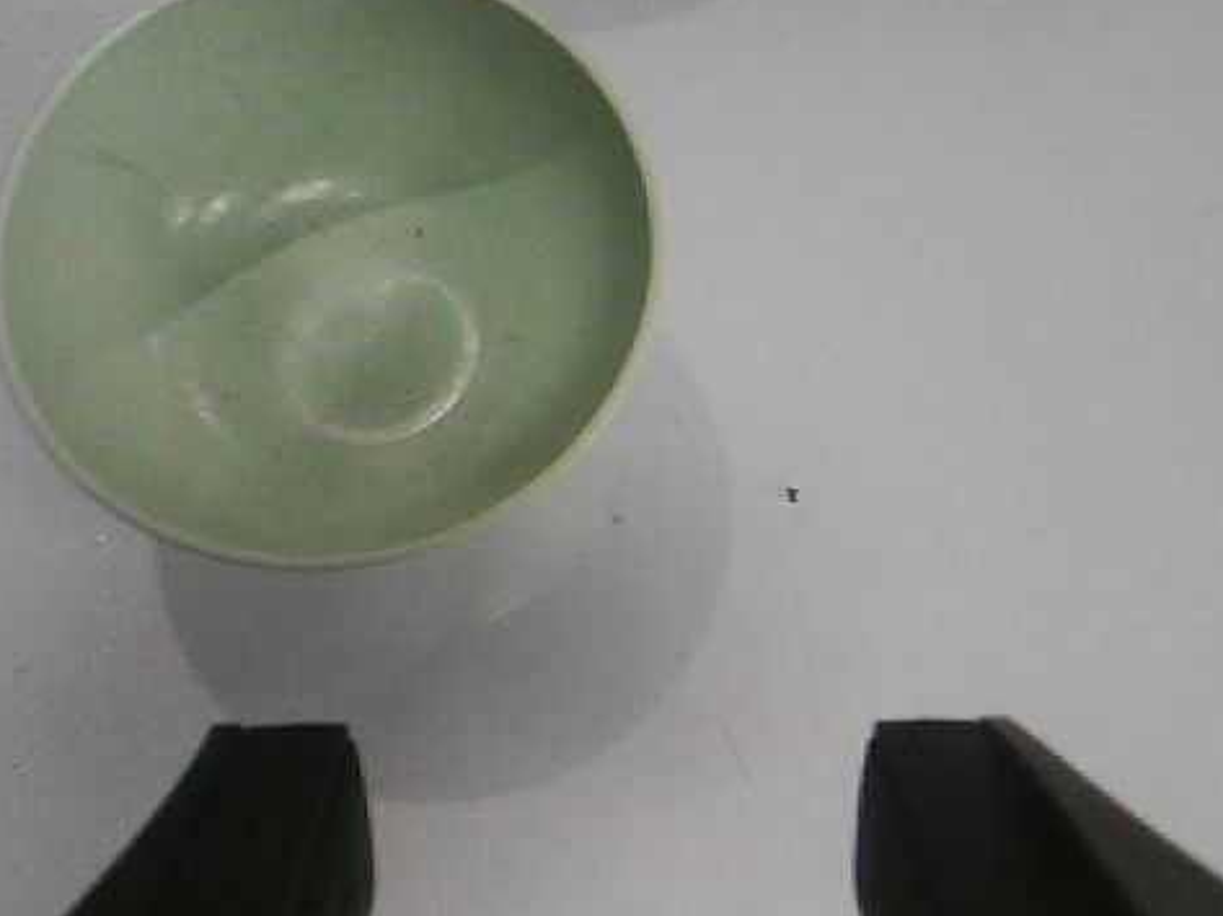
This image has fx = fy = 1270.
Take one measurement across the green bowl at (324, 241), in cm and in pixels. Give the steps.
Real size ≈ 13.7 cm
Opposite edges: (8, 368), (638, 157)
Apparent size = √((638 - 8)² + (368 - 157)²) = 664 px
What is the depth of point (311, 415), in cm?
31.4
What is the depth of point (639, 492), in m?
0.313
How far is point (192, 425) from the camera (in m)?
0.308
